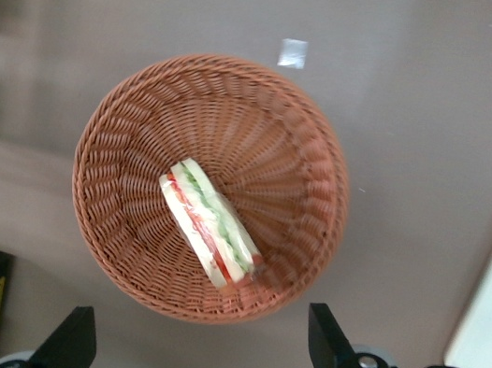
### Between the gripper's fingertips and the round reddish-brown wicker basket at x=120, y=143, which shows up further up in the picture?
the round reddish-brown wicker basket at x=120, y=143

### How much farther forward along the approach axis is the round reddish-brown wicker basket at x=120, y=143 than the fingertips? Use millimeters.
about 263 millimeters

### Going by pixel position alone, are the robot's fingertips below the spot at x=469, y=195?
yes

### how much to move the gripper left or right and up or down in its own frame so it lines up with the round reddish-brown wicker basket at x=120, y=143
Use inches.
4.2 inches left, 1.9 inches up

